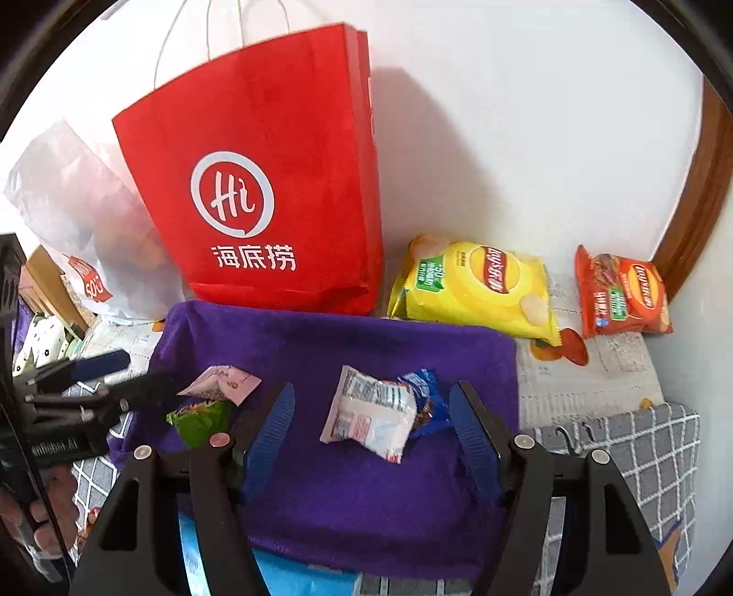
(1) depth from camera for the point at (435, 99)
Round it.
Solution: Approximately 8 inches.
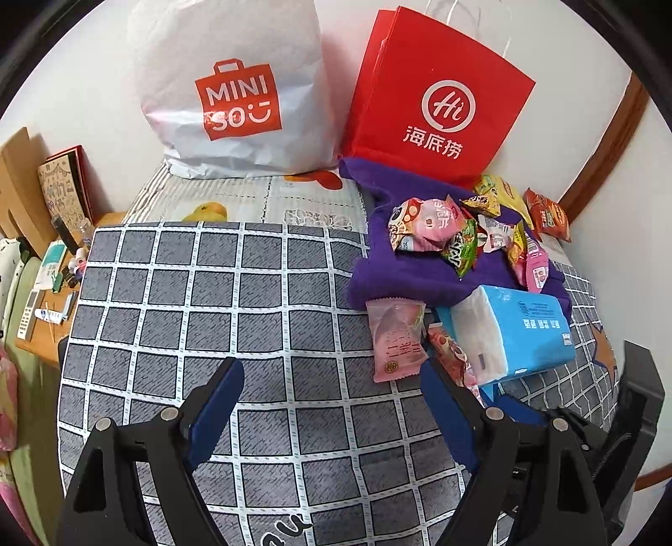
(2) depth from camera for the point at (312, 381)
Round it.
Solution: Approximately 7 inches.
